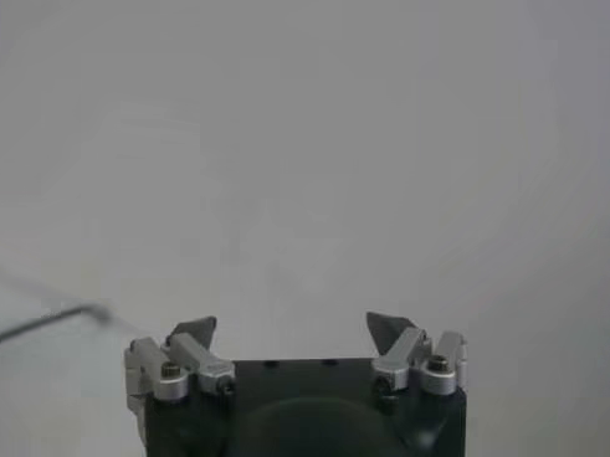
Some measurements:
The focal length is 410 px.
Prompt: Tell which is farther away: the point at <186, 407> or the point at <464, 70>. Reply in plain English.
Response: Of the point at <186, 407> and the point at <464, 70>, the more distant from the viewpoint is the point at <464, 70>.

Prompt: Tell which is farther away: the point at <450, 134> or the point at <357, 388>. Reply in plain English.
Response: Of the point at <450, 134> and the point at <357, 388>, the more distant from the viewpoint is the point at <450, 134>.

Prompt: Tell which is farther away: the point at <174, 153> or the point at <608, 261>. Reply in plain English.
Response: Of the point at <174, 153> and the point at <608, 261>, the more distant from the viewpoint is the point at <174, 153>.

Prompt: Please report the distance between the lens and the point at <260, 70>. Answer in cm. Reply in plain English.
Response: From the lens, the point at <260, 70> is about 39 cm away.

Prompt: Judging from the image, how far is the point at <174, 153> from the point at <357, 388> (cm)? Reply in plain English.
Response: The straight-line distance between the point at <174, 153> and the point at <357, 388> is 34 cm.

